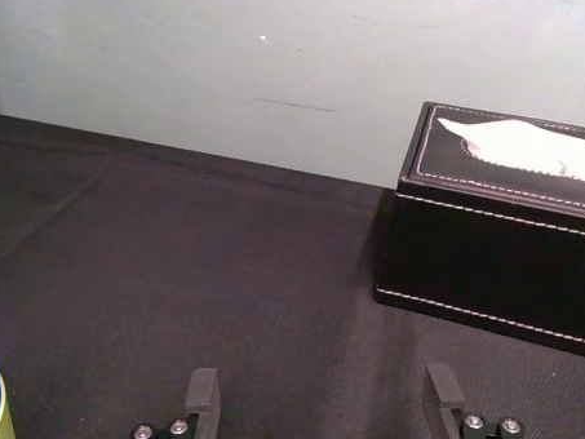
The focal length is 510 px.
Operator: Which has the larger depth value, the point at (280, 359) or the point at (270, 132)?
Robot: the point at (270, 132)
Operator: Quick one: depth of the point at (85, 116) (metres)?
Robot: around 0.856 m
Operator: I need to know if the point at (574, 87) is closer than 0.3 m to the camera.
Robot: no
